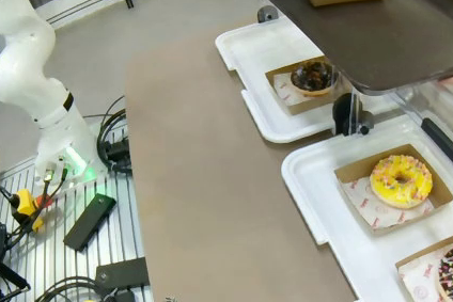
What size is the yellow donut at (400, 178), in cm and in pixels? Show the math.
True size ~ 9.6 cm
Opposite edges: (374, 167), (429, 195)
Apparent size = sqrt((429 - 374)**2 + (195 - 167)**2) = 62 px
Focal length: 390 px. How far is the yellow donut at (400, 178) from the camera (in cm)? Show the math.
Depth = focal length * true size / apparent size = 390 * 9.6 / 62 = 60.4 cm
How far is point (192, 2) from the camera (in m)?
3.123
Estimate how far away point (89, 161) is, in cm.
92.6
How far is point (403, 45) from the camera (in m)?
0.478
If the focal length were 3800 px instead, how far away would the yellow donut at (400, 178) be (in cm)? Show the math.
Depth = focal length * true size / apparent size = 3800 * 9.6 / 62 = 588.4 cm
